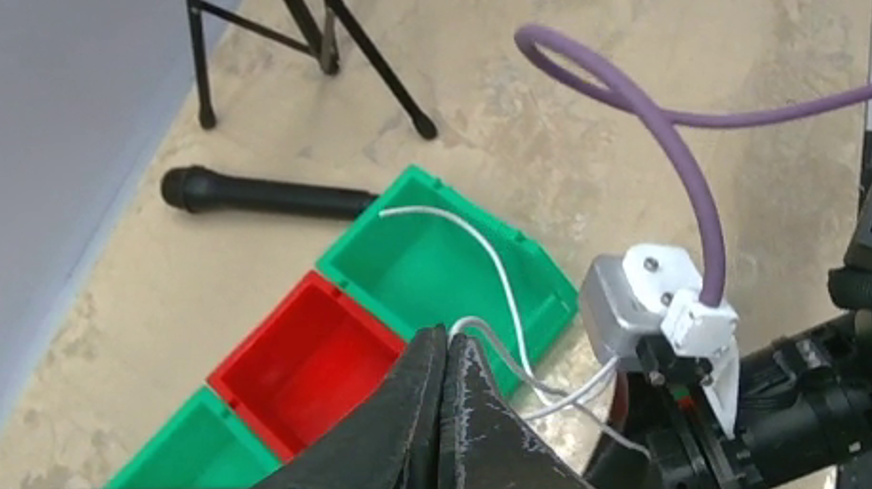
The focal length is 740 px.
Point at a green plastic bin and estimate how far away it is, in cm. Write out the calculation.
Position in the image: (414, 269)
Edge pixels: (368, 209), (544, 351)
Size in pixels = √((544 - 368)² + (351 - 209)²) = 226 px
Physical size ≈ 18.6 cm
Distance from the camera = focal length × physical size / size in pixels = 740 × 18.6 / 226 = 60.9 cm
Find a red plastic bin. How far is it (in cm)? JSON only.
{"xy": [317, 358], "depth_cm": 63.8}
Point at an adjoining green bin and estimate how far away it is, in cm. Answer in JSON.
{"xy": [202, 449], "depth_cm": 59.3}
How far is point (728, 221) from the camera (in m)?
0.63
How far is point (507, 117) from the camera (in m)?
0.73
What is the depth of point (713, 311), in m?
0.27
